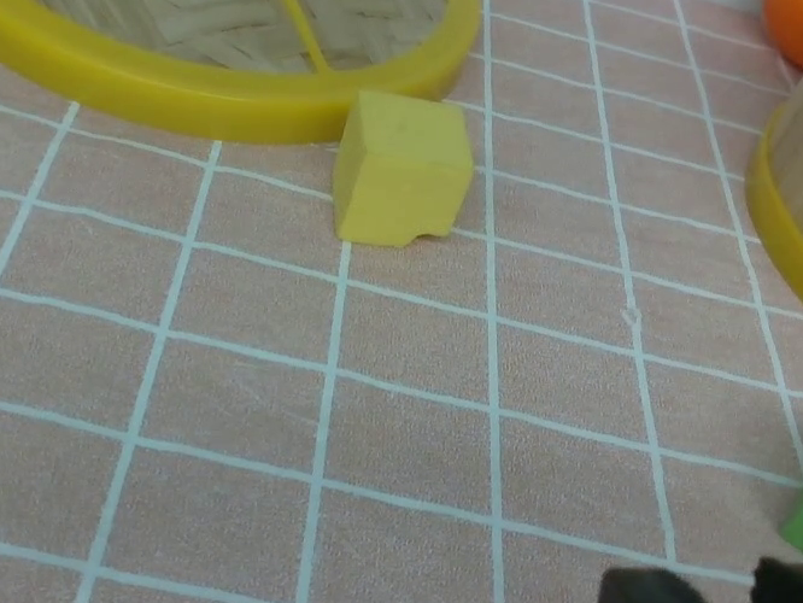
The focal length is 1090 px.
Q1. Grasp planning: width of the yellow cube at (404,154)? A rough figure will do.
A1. 4 centimetres

